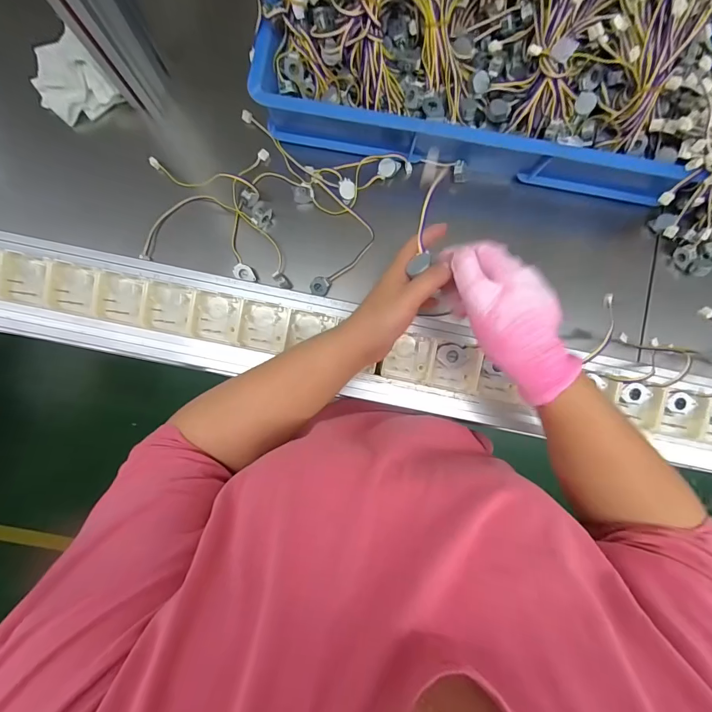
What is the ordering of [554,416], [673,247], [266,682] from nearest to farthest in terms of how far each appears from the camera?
[266,682] < [554,416] < [673,247]

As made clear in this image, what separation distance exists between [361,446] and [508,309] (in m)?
0.15

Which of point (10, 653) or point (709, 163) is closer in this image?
point (10, 653)

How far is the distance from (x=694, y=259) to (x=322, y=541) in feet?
2.13

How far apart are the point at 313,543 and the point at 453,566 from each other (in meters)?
0.08

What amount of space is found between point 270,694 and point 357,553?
70 millimetres

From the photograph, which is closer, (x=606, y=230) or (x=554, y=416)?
(x=554, y=416)

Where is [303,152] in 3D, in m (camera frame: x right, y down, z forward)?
(-0.078, -0.301, 0.547)

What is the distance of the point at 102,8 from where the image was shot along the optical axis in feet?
1.34

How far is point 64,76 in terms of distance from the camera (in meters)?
0.53

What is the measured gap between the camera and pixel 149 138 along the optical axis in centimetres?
59.8

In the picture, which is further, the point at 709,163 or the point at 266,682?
the point at 709,163

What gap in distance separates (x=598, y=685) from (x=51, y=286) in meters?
0.52

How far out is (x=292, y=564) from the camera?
0.640ft

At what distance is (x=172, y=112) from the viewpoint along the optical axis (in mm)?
573

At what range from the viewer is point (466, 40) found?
45.7 centimetres

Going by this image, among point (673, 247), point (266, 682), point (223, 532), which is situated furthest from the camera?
point (673, 247)

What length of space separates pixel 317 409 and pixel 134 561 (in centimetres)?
16.9

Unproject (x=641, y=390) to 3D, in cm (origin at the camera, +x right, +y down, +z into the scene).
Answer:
(30.9, 3.7, 40.2)

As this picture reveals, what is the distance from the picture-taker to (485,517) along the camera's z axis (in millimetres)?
238

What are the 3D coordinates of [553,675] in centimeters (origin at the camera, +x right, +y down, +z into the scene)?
(9.3, 15.0, 17.4)

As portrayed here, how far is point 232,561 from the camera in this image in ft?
0.65

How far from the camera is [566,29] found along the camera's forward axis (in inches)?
16.60
